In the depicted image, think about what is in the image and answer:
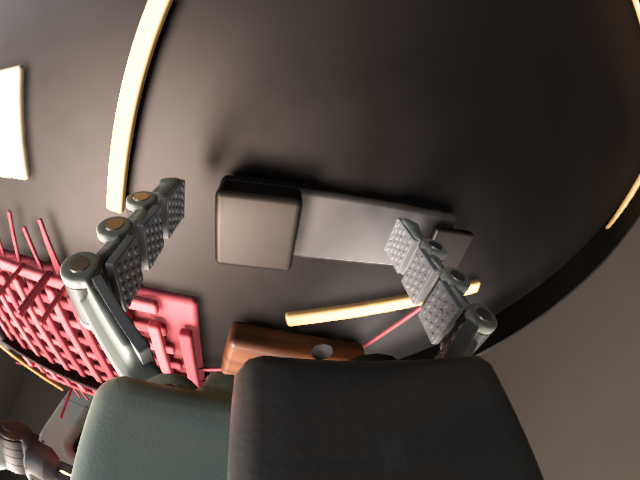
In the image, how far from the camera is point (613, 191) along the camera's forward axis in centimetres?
19.6

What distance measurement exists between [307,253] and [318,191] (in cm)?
4.4

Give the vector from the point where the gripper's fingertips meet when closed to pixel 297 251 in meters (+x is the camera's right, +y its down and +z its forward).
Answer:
(0.001, 0.021, 0.034)

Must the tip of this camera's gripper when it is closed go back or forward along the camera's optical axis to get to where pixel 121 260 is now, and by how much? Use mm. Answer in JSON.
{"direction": "back", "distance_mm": 73}

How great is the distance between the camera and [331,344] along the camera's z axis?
247 mm

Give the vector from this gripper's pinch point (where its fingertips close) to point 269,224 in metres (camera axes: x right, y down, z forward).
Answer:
(-0.012, 0.005, 0.003)

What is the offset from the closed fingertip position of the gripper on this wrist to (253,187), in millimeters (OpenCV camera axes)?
(-21, -16, 0)

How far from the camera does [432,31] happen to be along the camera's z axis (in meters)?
0.122

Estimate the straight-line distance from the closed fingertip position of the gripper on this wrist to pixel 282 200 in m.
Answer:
0.009

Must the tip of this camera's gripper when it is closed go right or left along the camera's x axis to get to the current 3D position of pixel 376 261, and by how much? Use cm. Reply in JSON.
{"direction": "right", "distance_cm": 5.5}

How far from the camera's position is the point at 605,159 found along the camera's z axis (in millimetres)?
173

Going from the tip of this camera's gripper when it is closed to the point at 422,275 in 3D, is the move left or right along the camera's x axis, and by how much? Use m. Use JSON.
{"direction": "right", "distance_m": 0.062}

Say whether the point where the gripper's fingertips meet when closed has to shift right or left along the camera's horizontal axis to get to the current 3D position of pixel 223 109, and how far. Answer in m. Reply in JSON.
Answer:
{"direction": "left", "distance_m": 0.039}

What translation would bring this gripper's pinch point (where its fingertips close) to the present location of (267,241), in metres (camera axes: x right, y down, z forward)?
(-0.015, 0.014, 0.009)

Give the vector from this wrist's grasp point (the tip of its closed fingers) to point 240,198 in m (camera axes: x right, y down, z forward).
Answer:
(-0.026, -0.009, -0.007)

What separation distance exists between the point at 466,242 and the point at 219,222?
16.3cm

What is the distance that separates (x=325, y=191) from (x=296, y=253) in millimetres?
46

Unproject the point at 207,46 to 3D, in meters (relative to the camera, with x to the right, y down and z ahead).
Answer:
(-0.061, -0.104, 0.118)

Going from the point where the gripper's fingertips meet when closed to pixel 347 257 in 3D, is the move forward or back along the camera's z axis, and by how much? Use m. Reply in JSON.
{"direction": "forward", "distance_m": 0.041}

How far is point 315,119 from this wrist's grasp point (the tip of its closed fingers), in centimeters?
5.6
